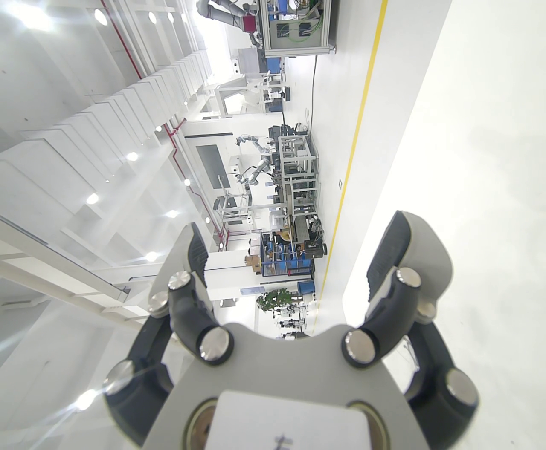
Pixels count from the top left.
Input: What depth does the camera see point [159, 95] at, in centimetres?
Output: Its depth is about 470.4 cm.
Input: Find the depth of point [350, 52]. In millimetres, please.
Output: Around 2112 mm.
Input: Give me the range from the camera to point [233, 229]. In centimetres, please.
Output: About 729.2 cm.
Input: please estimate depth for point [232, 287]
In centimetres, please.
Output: Approximately 561.6 cm.
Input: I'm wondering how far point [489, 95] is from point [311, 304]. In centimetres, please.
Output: That's roughly 651.0 cm.
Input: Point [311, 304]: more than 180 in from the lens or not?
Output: yep
